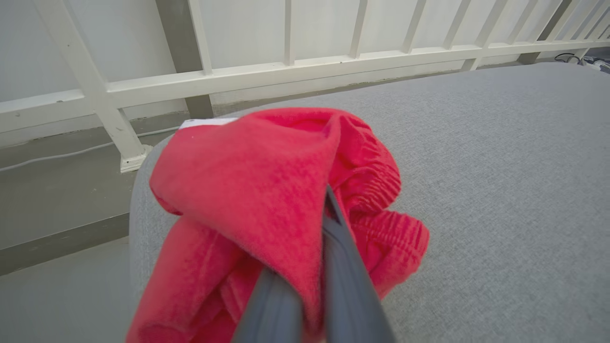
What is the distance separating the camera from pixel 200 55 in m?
0.476

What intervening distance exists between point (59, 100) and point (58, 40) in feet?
0.394

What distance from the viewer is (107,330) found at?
1.165 feet

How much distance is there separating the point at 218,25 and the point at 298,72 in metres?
0.273

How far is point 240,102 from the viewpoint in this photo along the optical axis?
683 mm

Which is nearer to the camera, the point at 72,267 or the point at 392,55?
the point at 72,267

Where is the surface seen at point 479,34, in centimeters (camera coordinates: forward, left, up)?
(81.9, -64.3, 50.1)

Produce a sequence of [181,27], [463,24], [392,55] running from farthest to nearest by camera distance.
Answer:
[463,24], [392,55], [181,27]

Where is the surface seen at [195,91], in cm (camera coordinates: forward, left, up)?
(51.6, 24.2, 17.9)

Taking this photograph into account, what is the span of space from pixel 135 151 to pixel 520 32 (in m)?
1.450

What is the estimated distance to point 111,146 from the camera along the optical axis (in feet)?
1.673

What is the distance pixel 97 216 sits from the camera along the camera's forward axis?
46.6cm

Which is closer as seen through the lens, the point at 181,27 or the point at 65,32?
the point at 65,32

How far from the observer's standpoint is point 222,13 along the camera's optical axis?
62.2 centimetres

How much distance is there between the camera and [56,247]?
424 millimetres

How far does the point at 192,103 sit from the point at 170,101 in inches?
2.25

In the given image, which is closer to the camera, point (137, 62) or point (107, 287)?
point (107, 287)

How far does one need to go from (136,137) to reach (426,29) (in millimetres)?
934

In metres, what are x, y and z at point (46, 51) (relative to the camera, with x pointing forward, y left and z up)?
(0.370, 0.440, 0.206)

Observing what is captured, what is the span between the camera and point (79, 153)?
1.600ft

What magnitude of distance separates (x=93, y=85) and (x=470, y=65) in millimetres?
1156

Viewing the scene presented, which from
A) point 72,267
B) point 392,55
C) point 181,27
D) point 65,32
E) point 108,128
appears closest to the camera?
point 65,32

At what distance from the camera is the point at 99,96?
446mm
